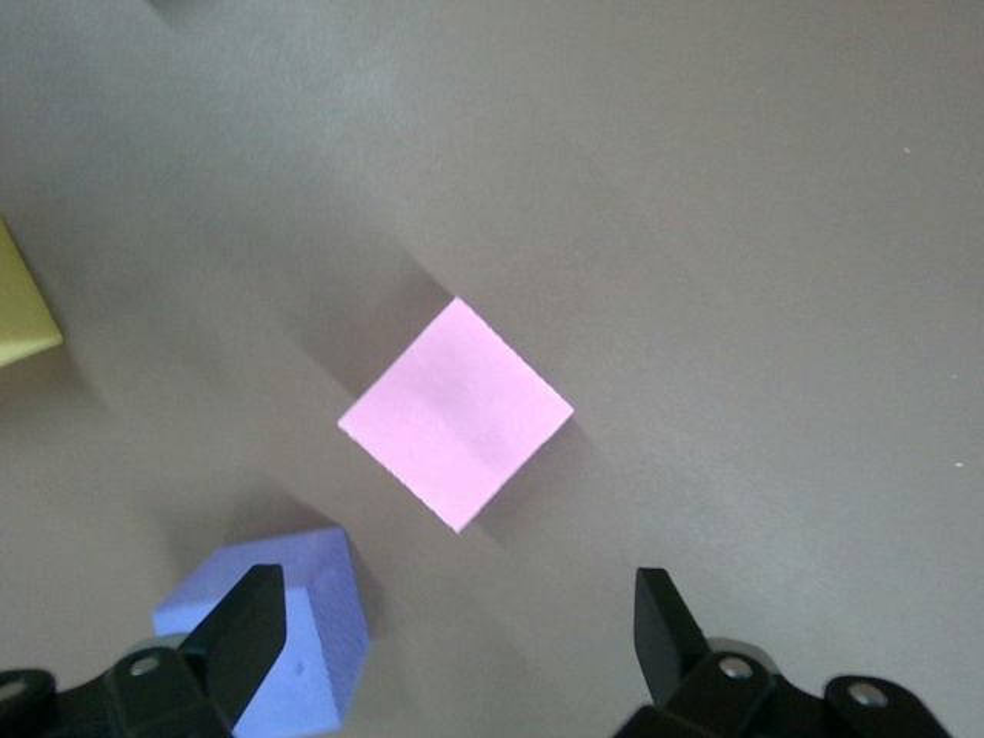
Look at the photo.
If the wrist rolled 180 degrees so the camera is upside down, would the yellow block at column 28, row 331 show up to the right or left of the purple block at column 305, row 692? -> right
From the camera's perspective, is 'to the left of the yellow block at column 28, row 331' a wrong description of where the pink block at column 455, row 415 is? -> yes
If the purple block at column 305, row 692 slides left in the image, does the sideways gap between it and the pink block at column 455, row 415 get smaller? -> no
